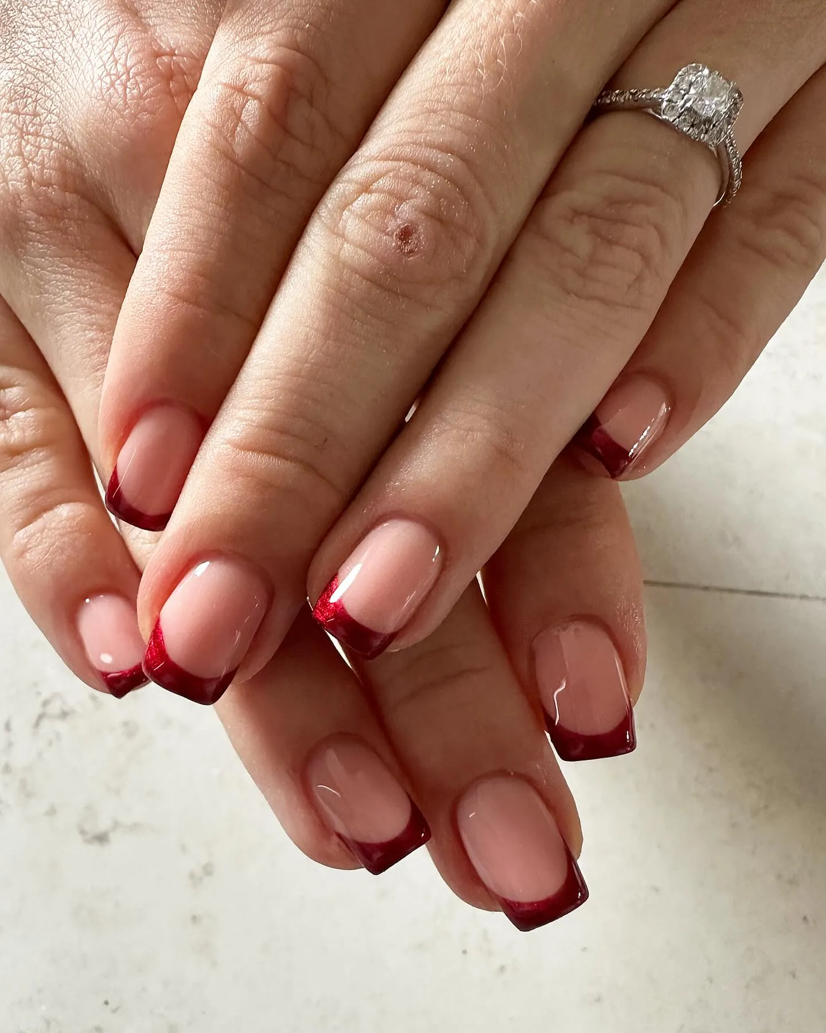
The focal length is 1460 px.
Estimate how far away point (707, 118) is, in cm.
15.5
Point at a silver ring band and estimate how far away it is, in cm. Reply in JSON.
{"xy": [692, 116], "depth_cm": 15.5}
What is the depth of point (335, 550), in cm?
14.6
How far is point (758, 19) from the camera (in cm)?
16.1
